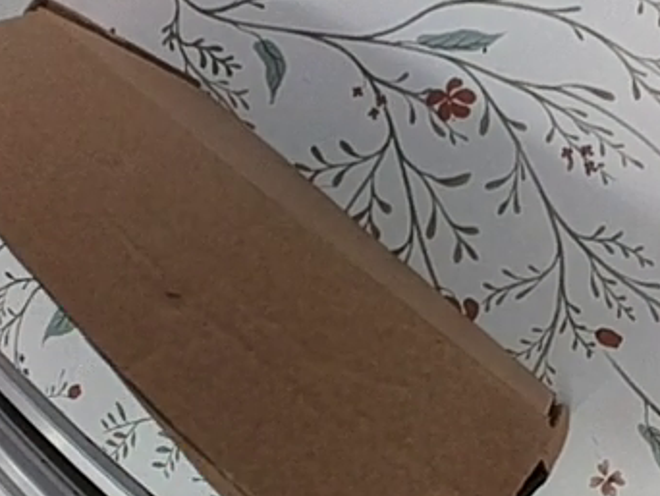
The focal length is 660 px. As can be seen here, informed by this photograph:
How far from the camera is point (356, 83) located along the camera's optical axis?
0.748 ft

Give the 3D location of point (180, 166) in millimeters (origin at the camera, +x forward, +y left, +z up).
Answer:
(130, 30, 16)

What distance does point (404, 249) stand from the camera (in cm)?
21.5

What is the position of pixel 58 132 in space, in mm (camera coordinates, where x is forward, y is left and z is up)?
(131, 58, 25)

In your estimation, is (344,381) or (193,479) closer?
(344,381)

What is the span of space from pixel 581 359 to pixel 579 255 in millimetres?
32

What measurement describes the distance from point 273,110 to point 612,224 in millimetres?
127

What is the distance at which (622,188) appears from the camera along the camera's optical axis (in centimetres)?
18.9

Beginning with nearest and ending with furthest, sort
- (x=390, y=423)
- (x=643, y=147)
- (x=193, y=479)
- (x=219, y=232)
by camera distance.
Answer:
(x=390, y=423) → (x=219, y=232) → (x=643, y=147) → (x=193, y=479)

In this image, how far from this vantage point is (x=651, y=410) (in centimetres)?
17.8

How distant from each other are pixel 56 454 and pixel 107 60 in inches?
7.56

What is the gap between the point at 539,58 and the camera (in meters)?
0.203

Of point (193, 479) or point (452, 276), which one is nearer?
point (452, 276)

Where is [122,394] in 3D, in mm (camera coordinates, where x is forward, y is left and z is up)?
(256, 86, -58)

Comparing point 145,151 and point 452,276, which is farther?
point 452,276

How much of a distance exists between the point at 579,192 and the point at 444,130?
49 mm

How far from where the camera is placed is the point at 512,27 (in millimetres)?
207

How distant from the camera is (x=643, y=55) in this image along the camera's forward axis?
189 millimetres

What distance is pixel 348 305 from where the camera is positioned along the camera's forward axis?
111 mm

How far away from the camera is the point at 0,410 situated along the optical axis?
29.1 cm

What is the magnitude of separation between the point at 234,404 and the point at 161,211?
0.043 m

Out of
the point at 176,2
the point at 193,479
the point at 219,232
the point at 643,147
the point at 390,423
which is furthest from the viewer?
the point at 176,2

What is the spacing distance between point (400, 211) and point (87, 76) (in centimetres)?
11.0
